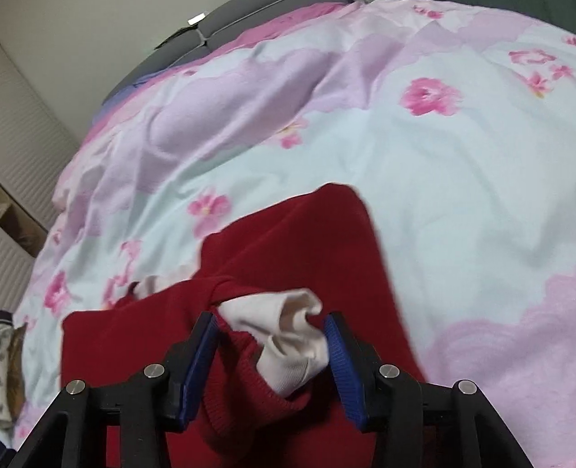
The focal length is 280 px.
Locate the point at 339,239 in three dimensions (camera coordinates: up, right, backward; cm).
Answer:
(-0.3, 2.9, -15.4)

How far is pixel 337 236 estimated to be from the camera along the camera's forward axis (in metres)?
0.155

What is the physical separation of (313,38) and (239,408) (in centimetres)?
43.2

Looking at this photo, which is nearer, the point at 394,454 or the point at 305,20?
the point at 394,454

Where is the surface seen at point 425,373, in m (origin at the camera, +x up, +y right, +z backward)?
(-0.074, 0.075, -0.123)

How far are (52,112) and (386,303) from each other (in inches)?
107.57

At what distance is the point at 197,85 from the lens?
30.9 centimetres

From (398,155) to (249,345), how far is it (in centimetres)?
17.7

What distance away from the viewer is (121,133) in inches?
15.29

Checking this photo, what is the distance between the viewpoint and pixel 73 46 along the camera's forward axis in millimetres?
1289

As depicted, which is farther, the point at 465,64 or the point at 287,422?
the point at 465,64

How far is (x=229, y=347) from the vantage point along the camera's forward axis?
4.51 inches

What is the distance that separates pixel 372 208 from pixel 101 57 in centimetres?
234.5

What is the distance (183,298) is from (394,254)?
0.131 m

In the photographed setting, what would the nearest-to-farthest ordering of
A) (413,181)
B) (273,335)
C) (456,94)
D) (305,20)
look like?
(273,335) → (413,181) → (456,94) → (305,20)

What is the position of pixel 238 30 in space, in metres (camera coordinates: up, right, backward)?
(1.223, -0.274, -1.322)

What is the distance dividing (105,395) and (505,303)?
187mm

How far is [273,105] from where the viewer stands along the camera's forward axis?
0.300 m

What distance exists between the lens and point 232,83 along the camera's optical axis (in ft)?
0.969

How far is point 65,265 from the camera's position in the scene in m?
0.335

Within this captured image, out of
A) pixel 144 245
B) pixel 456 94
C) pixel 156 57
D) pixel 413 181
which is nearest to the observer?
pixel 413 181

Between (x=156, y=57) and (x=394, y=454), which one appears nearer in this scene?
(x=394, y=454)

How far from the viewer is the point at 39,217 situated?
1251 mm
